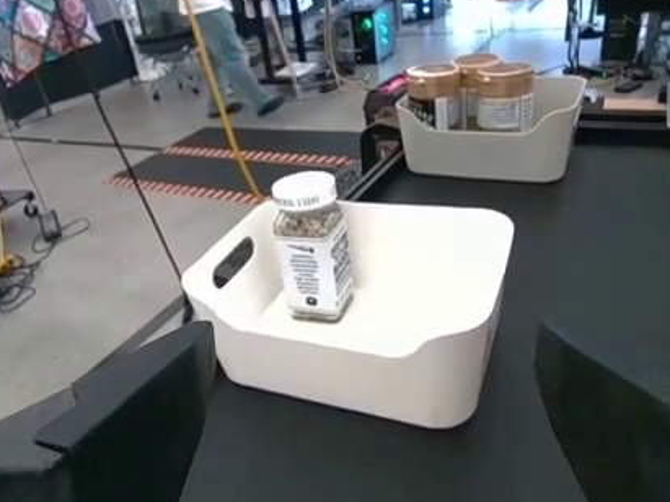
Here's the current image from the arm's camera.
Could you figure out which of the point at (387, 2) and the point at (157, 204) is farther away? point at (387, 2)
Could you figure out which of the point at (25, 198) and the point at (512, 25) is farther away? point at (512, 25)
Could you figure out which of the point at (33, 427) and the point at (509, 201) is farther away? point at (509, 201)
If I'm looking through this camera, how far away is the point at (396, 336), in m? 0.38
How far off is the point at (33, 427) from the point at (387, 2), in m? 5.19
